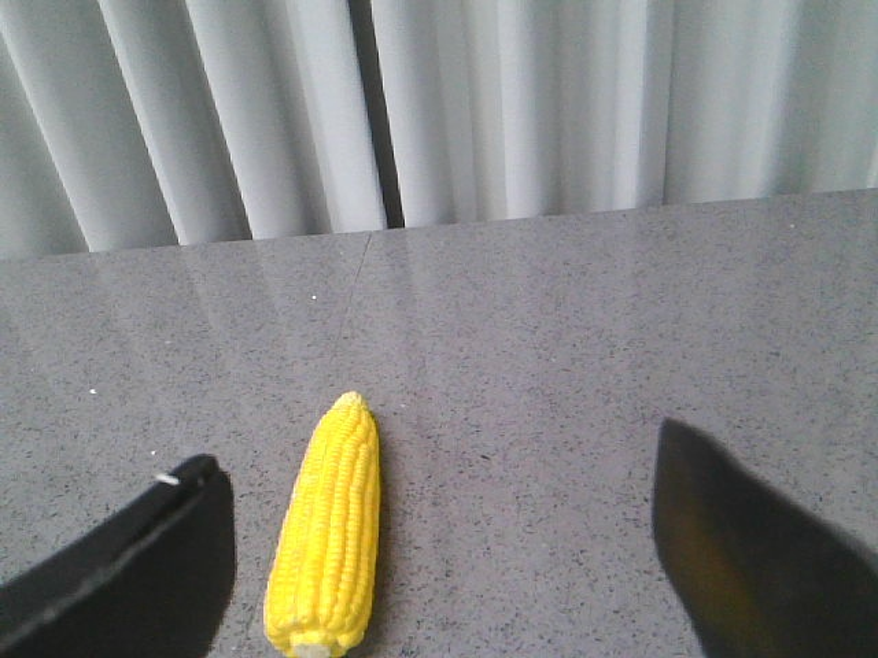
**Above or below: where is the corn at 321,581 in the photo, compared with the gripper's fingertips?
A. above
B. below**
B

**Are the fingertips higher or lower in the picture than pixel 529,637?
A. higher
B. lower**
A

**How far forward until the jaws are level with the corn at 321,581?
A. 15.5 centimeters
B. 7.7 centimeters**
A

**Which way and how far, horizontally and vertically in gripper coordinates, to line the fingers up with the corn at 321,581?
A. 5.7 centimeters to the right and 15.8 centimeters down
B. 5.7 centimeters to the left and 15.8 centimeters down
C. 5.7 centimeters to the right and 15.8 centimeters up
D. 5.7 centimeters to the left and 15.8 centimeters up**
B

